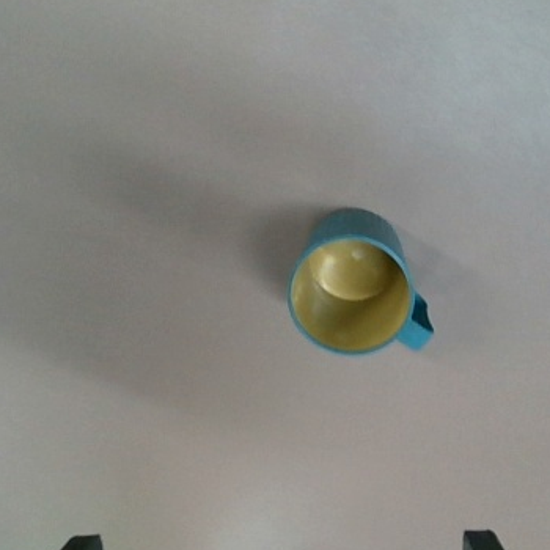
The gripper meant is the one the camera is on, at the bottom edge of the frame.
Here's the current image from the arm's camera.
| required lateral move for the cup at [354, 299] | right |
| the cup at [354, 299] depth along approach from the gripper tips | 32.1 cm |
